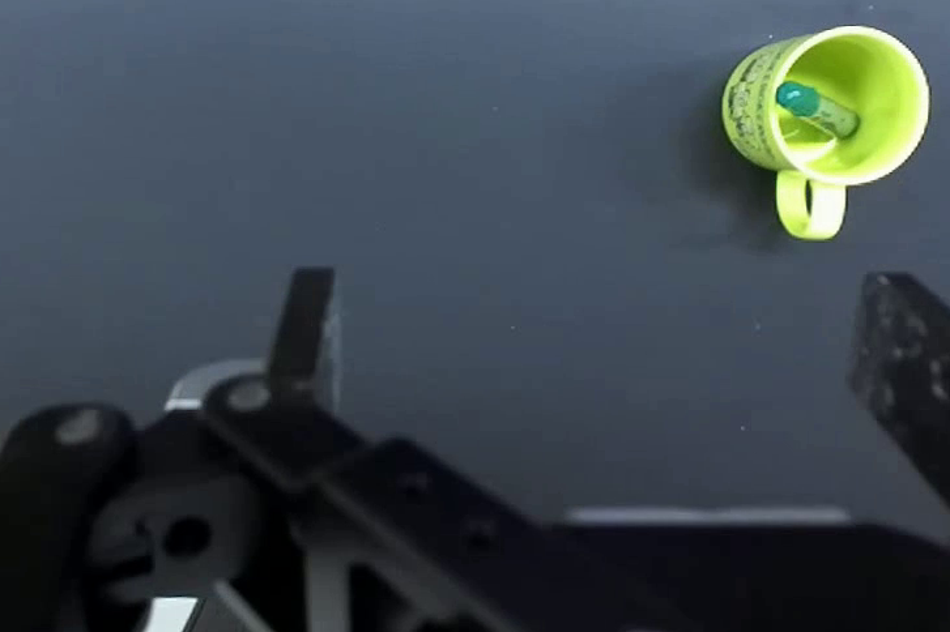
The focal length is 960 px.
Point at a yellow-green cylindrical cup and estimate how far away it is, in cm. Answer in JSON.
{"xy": [855, 64], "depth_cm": 56.6}
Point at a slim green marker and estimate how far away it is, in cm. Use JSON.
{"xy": [814, 107], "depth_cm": 52.3}
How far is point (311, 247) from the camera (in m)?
0.634
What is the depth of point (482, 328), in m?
0.638
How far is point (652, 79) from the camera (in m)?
0.619
